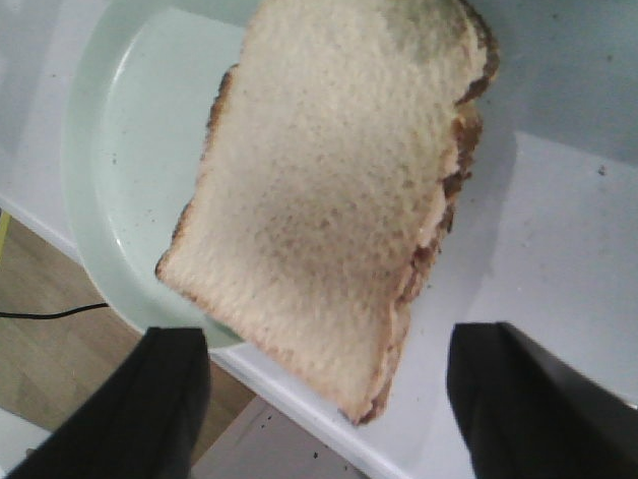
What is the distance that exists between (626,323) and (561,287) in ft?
0.071

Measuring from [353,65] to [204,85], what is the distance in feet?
0.334

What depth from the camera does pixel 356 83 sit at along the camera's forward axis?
0.168m

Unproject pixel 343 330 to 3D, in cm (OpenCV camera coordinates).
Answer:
(0.8, 3.0, 17.0)

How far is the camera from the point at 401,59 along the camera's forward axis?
0.524 feet

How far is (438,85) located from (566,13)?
0.061 m

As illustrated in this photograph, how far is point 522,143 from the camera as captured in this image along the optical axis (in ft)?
0.589

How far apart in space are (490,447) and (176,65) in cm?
23.0

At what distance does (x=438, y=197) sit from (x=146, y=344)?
0.095 metres

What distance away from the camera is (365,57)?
167 mm

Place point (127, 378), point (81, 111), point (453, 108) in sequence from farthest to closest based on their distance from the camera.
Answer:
point (81, 111) > point (453, 108) > point (127, 378)

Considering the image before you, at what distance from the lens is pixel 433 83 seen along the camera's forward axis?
154 mm

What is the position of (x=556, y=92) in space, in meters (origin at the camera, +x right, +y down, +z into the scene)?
(0.082, -0.051, 0.174)

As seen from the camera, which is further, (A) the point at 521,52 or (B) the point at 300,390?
(B) the point at 300,390

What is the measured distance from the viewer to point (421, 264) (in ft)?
0.524

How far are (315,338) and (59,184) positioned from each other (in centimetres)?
21.7

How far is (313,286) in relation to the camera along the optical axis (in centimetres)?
17.5

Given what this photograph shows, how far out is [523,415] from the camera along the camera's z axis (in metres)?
0.083

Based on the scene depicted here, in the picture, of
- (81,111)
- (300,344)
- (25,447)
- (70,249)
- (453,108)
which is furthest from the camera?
(25,447)

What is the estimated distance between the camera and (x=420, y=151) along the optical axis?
157mm

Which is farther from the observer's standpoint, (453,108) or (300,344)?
(300,344)

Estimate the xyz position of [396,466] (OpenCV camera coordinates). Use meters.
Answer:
(0.031, 0.091, 0.204)

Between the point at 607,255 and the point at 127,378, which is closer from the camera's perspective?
the point at 127,378
